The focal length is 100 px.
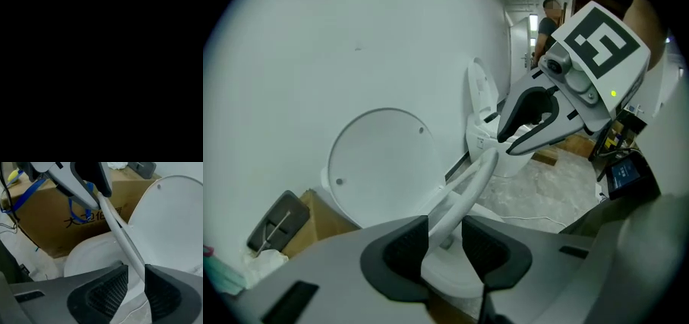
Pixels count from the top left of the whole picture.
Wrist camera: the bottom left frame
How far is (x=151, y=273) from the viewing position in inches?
3.62

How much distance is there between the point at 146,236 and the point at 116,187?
0.963 feet

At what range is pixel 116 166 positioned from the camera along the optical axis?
45.2cm

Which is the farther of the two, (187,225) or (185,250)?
(185,250)

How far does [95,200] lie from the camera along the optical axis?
0.499ft

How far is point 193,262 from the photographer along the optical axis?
256mm

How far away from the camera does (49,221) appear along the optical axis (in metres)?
0.496

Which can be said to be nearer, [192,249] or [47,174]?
[47,174]

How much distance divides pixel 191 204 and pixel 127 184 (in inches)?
12.87

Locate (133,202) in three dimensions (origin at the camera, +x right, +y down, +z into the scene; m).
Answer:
(0.200, -0.262, 0.568)

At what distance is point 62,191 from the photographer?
0.136 m

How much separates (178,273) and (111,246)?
1.858 ft

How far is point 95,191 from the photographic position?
395mm

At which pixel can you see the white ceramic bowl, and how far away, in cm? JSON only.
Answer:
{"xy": [87, 251], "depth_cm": 58.1}

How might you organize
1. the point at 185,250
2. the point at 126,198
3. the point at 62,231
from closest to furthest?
the point at 185,250
the point at 126,198
the point at 62,231

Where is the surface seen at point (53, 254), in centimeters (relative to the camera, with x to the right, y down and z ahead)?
(-39.0, 10.0, 82.3)

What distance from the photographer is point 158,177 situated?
1.451ft

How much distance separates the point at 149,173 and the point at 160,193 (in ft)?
0.790
